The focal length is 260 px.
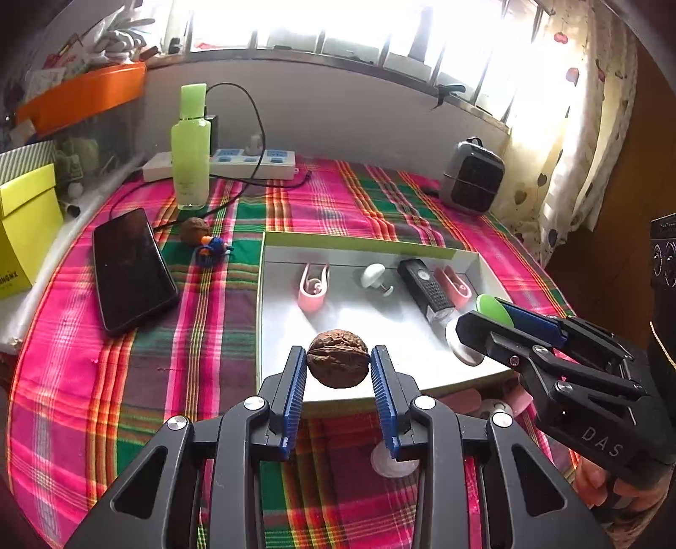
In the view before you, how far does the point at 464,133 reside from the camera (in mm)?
544

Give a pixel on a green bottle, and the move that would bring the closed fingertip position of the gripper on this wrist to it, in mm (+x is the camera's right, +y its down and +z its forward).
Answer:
(191, 148), offset (-161, -187, 93)

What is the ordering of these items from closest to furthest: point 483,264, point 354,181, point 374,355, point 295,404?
point 295,404 → point 374,355 → point 483,264 → point 354,181

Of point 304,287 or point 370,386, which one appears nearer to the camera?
point 370,386

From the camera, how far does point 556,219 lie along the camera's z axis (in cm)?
46.6

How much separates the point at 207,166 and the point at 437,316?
0.302 metres

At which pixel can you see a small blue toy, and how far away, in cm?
(213, 247), 21.5 cm

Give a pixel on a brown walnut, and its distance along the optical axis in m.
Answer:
(337, 358), 0.111 m

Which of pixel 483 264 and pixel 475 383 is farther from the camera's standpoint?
pixel 483 264

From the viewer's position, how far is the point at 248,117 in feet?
1.431

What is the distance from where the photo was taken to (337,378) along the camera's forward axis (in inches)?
4.40

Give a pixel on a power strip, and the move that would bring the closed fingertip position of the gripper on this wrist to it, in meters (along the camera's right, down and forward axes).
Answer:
(254, 163), offset (-0.125, -0.220, 0.213)

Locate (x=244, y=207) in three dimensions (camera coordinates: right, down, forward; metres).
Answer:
(-0.113, -0.097, 0.293)

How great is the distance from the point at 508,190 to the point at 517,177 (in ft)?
0.169

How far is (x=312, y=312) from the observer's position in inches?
8.19

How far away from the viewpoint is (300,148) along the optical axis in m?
0.513

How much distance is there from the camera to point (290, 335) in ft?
0.620

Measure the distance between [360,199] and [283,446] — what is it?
0.361m

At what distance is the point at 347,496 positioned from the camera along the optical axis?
119mm

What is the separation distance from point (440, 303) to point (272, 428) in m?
0.185

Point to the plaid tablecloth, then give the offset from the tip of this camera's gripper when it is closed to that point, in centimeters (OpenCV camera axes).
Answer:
(127, 380), offset (-14.9, 3.1, 0.0)

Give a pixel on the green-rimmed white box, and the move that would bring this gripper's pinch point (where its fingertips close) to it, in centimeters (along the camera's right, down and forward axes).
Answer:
(359, 243), offset (2.1, -7.5, 10.8)

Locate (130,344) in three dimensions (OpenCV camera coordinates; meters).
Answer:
(-0.157, 0.043, 0.148)
